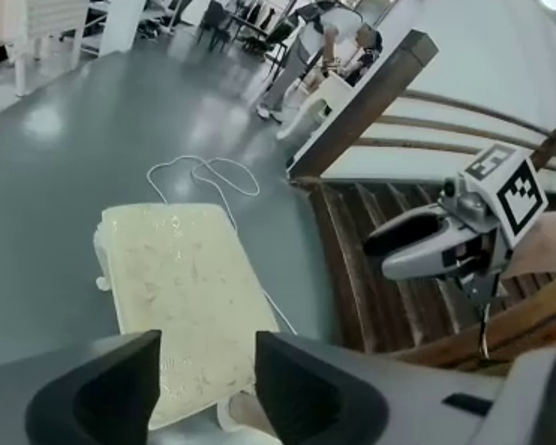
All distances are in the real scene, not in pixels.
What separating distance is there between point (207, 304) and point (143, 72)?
6.722ft

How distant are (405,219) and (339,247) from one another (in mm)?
1016

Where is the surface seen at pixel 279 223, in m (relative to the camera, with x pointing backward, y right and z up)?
(-1.285, 0.010, -0.008)

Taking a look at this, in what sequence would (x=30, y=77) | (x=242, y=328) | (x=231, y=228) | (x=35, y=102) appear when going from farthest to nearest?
1. (x=30, y=77)
2. (x=35, y=102)
3. (x=231, y=228)
4. (x=242, y=328)

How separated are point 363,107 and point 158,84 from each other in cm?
150.7

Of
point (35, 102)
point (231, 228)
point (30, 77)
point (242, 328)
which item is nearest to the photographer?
point (242, 328)

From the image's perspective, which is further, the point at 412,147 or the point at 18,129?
the point at 412,147

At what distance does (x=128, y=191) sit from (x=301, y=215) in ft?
3.414

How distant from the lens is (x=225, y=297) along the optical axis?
1.137ft

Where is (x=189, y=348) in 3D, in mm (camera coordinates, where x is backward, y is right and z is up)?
(-264, -110, -173)

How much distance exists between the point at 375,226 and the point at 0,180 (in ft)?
6.099

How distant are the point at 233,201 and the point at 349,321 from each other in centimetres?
82.2

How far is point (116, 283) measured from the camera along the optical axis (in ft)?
0.817

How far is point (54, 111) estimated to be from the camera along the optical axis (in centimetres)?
71.8

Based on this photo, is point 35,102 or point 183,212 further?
point 35,102

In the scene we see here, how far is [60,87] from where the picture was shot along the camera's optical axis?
822 millimetres

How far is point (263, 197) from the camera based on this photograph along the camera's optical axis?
4.413 feet

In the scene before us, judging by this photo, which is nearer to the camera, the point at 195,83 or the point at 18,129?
the point at 18,129

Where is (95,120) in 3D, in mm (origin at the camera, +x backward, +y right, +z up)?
(-866, -921, 562)

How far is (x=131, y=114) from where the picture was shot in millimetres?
1062

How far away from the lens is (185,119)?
135.9 centimetres

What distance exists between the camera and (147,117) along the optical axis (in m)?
1.137

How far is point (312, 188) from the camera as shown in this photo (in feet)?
5.453
